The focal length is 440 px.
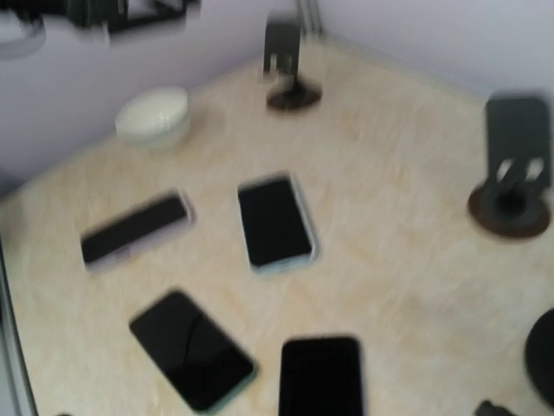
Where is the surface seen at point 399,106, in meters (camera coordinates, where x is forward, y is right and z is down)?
(0.642, 0.191, -0.154)

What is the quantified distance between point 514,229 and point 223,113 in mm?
489

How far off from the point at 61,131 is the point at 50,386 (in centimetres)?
49.2

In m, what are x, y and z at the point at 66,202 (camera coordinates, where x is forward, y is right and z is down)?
(0.648, -0.320, -0.010)

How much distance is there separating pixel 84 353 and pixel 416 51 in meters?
0.683

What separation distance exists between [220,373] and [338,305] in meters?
0.130

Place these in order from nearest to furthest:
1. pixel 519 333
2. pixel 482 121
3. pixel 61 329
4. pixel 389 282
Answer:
pixel 519 333
pixel 389 282
pixel 61 329
pixel 482 121

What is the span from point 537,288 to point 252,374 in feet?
0.926

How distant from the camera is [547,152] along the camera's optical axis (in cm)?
38.8

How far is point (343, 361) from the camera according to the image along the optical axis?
0.374 m

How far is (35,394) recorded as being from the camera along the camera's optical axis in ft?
1.353

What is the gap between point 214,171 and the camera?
0.620m

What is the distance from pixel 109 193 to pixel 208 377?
35.9 cm

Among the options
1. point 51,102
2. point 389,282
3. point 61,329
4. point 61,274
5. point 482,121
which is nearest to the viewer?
point 389,282

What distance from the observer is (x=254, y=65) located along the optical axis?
84.5cm

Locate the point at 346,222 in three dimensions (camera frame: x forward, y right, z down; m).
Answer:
(0.498, 0.084, 0.016)

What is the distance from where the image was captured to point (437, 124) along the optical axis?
23.31 inches

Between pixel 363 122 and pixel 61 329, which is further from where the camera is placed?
pixel 363 122

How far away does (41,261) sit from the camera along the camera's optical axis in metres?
0.563

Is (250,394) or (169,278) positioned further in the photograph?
(169,278)

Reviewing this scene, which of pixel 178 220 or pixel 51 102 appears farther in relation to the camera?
pixel 51 102

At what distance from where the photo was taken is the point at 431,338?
376mm

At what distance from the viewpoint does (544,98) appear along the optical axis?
0.376 meters
